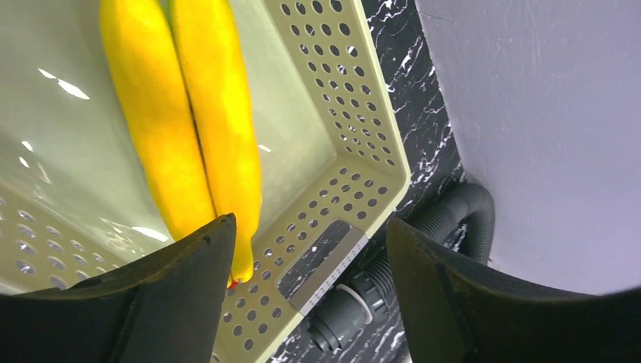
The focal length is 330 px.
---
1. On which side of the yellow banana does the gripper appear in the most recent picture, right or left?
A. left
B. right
B
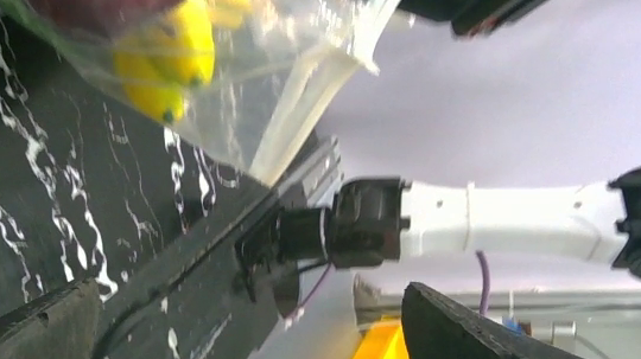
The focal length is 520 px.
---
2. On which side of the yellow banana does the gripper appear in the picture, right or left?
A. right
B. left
A
